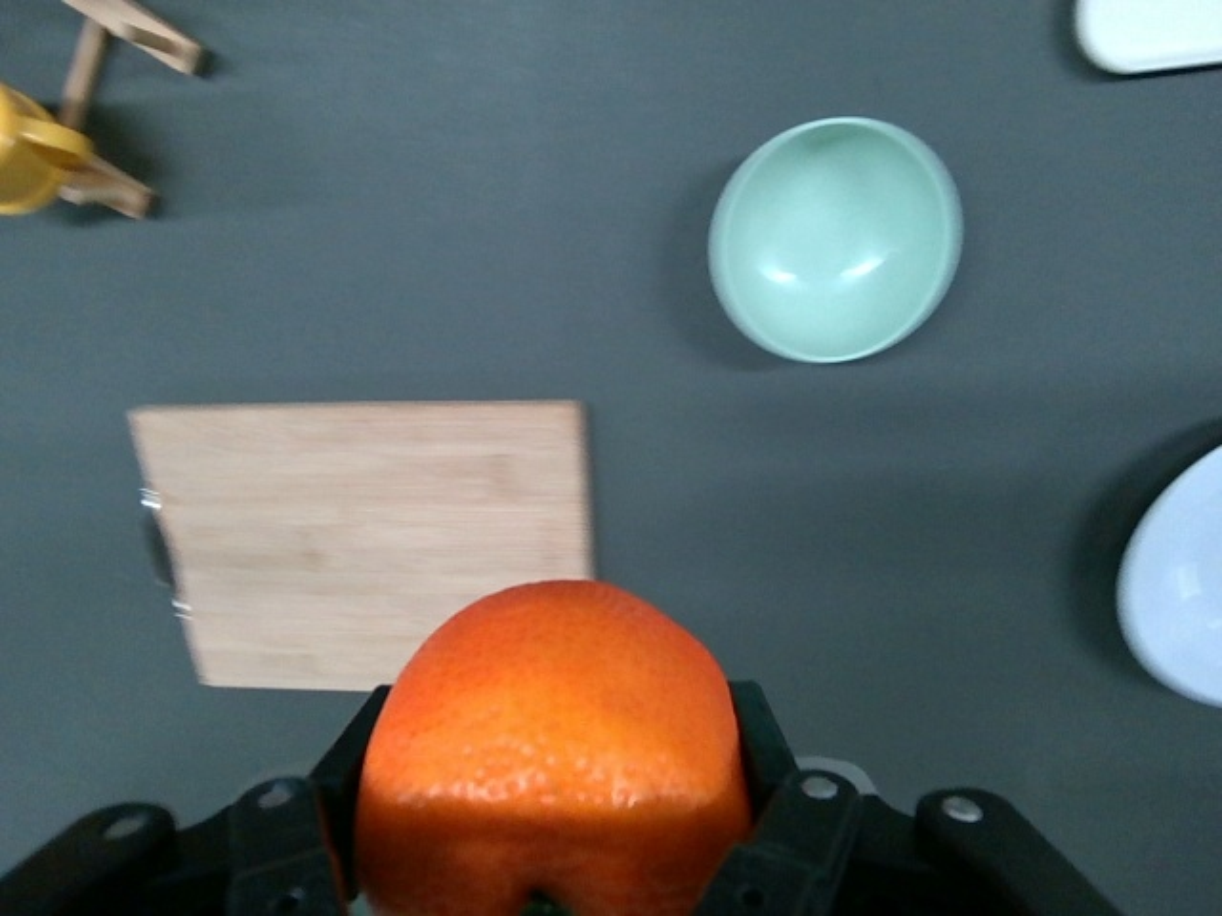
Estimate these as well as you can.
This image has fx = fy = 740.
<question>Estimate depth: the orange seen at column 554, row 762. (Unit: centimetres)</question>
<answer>About 10.7cm.</answer>
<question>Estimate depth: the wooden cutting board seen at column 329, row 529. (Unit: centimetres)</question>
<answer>About 55.4cm.</answer>
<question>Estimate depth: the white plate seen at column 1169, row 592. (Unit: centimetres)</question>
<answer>About 50.1cm.</answer>
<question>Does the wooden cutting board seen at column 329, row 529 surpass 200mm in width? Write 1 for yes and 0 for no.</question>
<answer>1</answer>
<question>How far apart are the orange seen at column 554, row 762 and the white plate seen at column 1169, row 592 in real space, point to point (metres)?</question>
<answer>About 0.554m.</answer>
